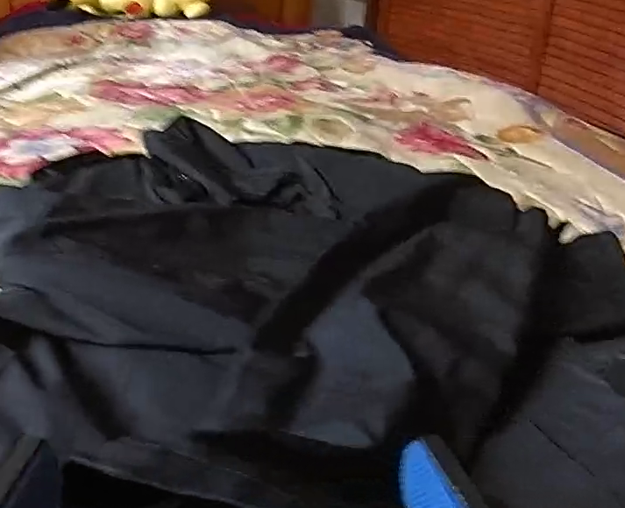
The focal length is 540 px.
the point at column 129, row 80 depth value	90.8cm
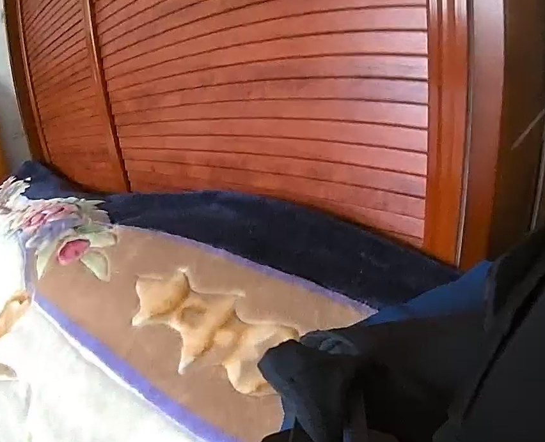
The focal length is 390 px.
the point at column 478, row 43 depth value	30.4cm
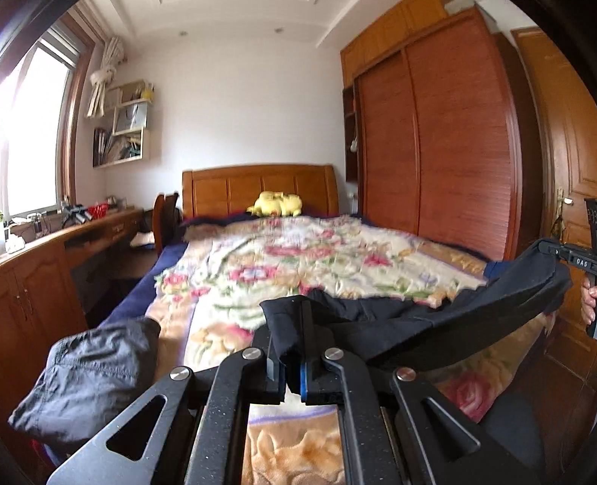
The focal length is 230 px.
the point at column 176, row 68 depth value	154.6cm
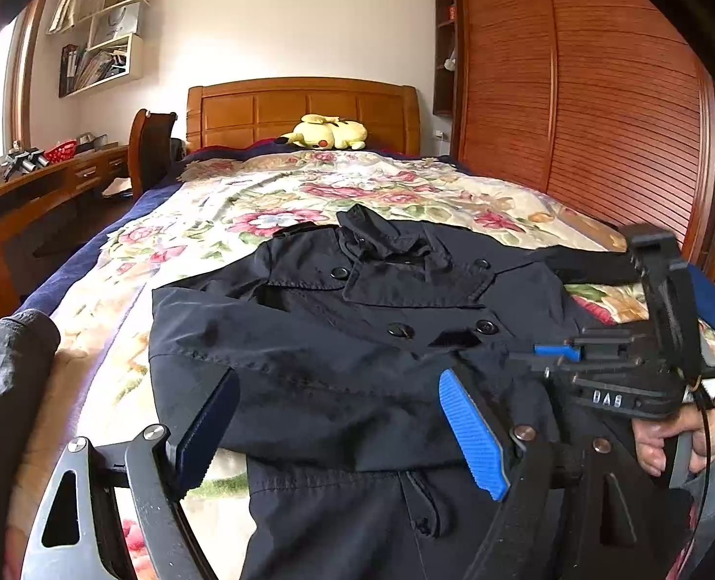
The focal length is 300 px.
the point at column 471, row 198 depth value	87.5cm
